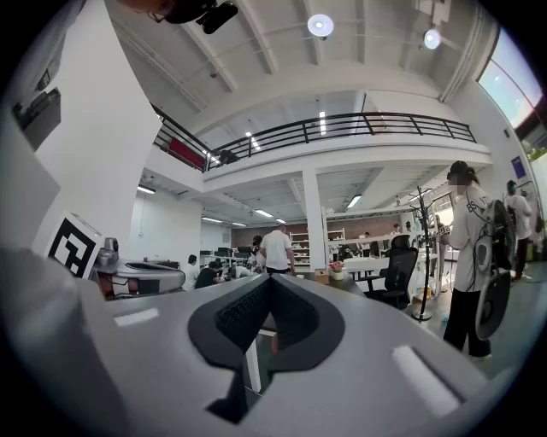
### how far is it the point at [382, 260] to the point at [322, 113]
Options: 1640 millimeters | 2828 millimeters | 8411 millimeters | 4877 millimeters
4877 millimeters

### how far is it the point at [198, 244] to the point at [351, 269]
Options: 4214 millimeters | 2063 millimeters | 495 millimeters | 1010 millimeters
4214 millimeters

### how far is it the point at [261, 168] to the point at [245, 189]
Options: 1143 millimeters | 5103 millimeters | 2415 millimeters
1143 millimeters

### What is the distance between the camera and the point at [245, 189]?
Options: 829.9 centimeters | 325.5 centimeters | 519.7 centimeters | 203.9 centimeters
325.5 centimeters

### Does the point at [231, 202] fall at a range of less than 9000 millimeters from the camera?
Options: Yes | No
Yes

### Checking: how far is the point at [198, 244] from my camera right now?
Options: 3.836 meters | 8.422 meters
3.836 meters

